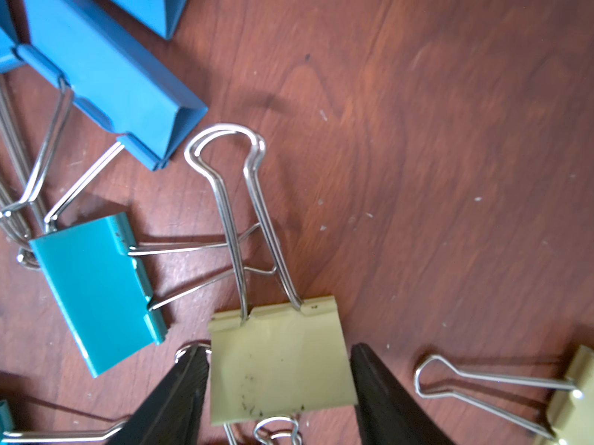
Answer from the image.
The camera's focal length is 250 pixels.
1. Quick sanity check: the spot at pixel 37,400 more than 8 cm out from the camera?
yes
2. Distance from camera to the spot at pixel 307,377: does it exceed 4.2 cm?
yes
3. How far into the scene is the spot at pixel 169,400, counting from the camera (cm)? No need to be exact. Answer in a sentence.
The camera sees the spot at pixel 169,400 at a depth of 6 cm.
4. Work out how far the spot at pixel 413,264 is from the camera's viewpoint. (Unit: cm) No need to be exact. Answer in a sentence.
The spot at pixel 413,264 is at a depth of 10 cm.
5. What is the direct line distance between the spot at pixel 301,257 and the spot at pixel 37,400 (cm)? No need to be exact. Answer in a sentence.
In the real scene, the spot at pixel 301,257 and the spot at pixel 37,400 are separated by 14 cm, point to point.
6. How far does the camera sit from the spot at pixel 173,332 (cm)? No need to be exact. Answer in a sentence.
The spot at pixel 173,332 sits 10 cm from the camera.
7. What depth would a depth sensor at the camera report for the spot at pixel 381,310 (cm)? No need to be exact. Answer in a sentence.
Relative to the camera, the spot at pixel 381,310 sits at a depth of 10 cm.
